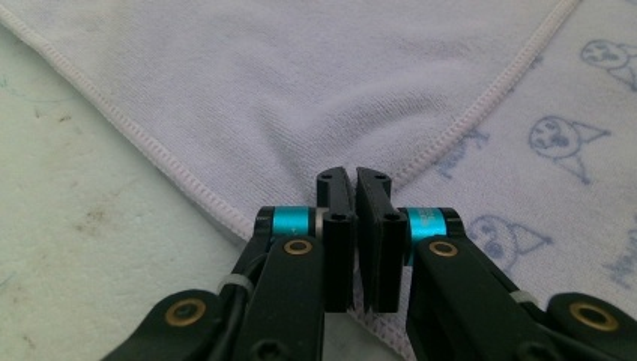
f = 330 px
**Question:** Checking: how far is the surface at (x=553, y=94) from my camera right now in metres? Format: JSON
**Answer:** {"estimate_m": 0.130}

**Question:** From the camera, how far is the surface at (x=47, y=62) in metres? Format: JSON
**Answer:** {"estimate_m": 0.159}

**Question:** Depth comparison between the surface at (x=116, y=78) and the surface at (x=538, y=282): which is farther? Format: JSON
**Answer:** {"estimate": "surface at (x=116, y=78)"}

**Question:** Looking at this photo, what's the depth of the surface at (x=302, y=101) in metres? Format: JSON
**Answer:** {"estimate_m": 0.129}

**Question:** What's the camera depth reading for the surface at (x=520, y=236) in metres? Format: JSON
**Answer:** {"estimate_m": 0.096}

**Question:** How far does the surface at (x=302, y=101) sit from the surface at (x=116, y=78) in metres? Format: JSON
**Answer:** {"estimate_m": 0.082}

